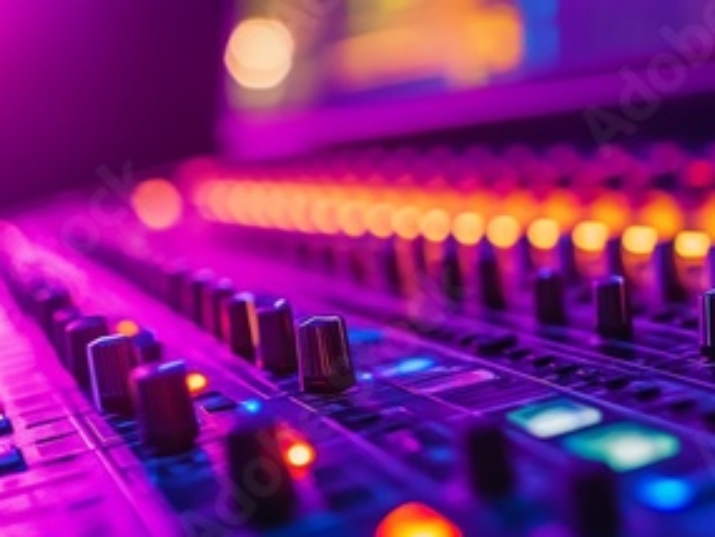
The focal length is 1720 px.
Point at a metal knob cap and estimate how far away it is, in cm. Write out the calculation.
Position in the image: (324, 355)
Edges: (322, 317), (327, 392)
Size in the image = sqrt((327 - 322)^2 + (392 - 317)^2) = 75 px
Real size: about 1.5 cm
Distance from the camera = focal length * real size / size in the image = 1720 * 1.5 / 75 = 34.4 cm
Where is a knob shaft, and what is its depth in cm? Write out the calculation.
Position in the image: (259, 470)
Edges: (247, 415), (277, 523)
Size in the image = sqrt((277 - 247)^2 + (523 - 415)^2) = 112 px
Real size: about 1.8 cm
Distance from the camera = focal length * real size / size in the image = 1720 * 1.8 / 112 = 27.6 cm
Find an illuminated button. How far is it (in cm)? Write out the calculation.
Position in the image: (623, 445)
Edges: (565, 445), (678, 447)
Size in the image = sqrt((678 - 565)^2 + (447 - 445)^2) = 113 px
Real size: about 1.9 cm
Distance from the camera = focal length * real size / size in the image = 1720 * 1.9 / 113 = 28.9 cm
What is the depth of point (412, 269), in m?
0.45
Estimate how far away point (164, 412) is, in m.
0.31
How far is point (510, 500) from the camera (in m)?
0.27
